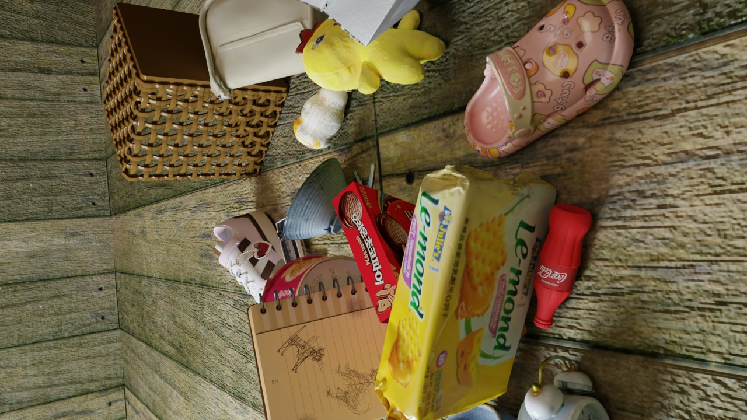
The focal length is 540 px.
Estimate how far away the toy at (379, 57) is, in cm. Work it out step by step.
Edges: (302, 61), (446, 47)
Actual size ≈ 18.0 cm
Apparent size = √((446 − 302)² + (61 − 47)²) = 145 px
Distance = focal length × actual size / apparent size = 540 × 18.0 / 145 = 67.0 cm
